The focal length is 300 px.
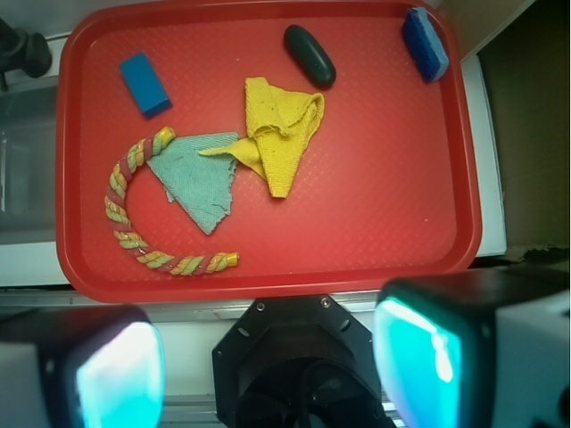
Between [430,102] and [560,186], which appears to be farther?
[430,102]

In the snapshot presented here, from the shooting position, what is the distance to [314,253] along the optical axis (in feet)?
0.919

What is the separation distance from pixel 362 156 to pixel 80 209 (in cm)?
27.9

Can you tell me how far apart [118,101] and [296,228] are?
8.55 inches

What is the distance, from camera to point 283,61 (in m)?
0.291

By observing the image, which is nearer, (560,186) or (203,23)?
(560,186)

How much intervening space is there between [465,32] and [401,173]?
16.2 cm

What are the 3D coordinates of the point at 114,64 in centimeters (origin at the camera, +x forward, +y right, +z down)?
(28.7, -15.9, -15.7)

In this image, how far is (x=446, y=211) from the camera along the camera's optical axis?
0.288 meters

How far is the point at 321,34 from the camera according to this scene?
0.966ft

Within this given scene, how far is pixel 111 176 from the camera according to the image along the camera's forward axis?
0.887 ft

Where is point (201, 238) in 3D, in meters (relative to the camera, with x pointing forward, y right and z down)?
(0.278, -0.066, 0.019)

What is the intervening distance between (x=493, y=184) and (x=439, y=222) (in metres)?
0.080

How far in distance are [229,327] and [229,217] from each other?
0.104 m

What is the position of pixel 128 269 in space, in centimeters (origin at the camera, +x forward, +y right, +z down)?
(27.4, -13.5, 4.9)

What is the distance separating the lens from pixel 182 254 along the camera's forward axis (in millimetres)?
276

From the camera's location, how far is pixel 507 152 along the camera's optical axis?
0.948ft

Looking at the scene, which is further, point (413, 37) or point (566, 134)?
point (413, 37)

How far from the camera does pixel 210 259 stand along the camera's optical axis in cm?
26.7

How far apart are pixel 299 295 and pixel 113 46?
0.311 meters

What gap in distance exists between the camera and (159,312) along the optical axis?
0.898ft
